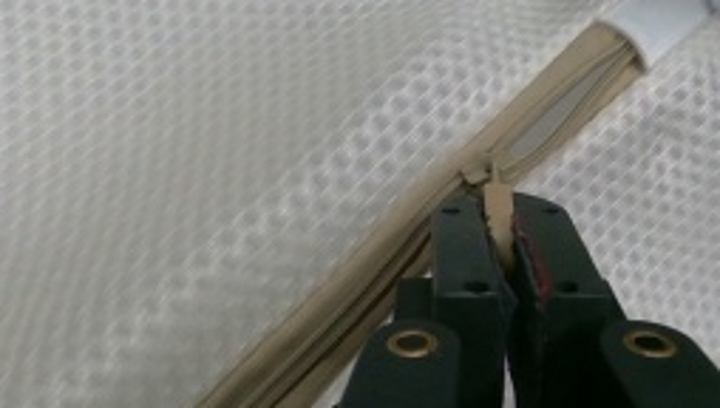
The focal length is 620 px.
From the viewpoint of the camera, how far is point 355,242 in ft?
0.344

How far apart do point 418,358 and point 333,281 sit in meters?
0.036

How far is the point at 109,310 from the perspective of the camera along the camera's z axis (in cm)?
10.2

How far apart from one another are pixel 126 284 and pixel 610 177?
92mm

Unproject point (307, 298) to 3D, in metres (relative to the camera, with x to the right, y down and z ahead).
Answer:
(-0.008, 0.015, 0.101)

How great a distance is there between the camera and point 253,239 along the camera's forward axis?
0.101 m

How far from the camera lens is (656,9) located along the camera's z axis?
0.438ft

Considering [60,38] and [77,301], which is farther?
[60,38]

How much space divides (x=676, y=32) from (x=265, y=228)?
0.102 metres

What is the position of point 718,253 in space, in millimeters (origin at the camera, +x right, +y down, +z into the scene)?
(82, 11, 132)

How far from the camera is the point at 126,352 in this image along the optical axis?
0.318 feet

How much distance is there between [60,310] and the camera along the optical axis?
0.106 metres

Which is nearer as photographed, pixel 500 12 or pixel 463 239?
pixel 463 239

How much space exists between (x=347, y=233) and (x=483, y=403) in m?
0.039

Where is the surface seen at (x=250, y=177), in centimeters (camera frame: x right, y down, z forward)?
(-1.9, -0.5, 11.1)

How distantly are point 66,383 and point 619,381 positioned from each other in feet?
0.262

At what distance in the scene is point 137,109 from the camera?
143 millimetres

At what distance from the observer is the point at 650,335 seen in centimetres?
6.4

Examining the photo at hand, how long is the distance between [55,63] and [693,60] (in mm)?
143

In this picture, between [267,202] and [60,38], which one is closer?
[267,202]

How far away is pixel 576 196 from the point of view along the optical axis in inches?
4.50
